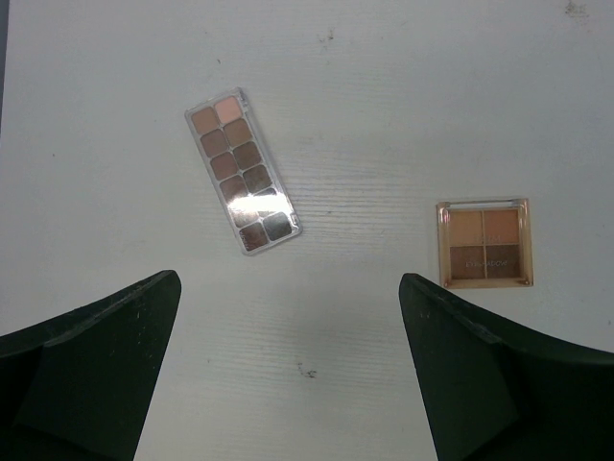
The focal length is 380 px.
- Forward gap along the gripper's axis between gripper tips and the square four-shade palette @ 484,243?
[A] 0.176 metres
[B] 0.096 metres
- B
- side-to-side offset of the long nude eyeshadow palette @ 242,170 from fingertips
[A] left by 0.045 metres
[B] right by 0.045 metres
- A
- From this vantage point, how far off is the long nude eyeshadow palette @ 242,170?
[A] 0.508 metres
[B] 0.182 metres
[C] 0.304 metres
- C
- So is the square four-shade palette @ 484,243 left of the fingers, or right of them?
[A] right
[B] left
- A
